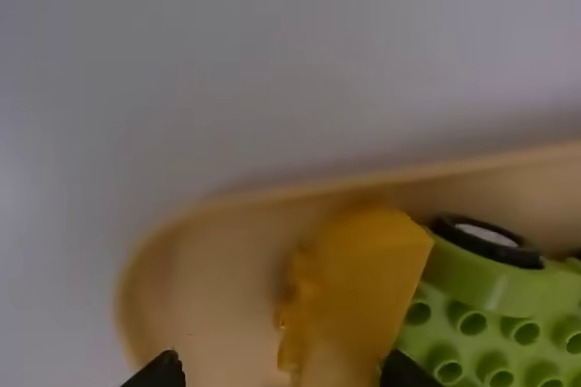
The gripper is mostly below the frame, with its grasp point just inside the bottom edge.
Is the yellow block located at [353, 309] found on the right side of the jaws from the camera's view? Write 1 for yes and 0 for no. 1
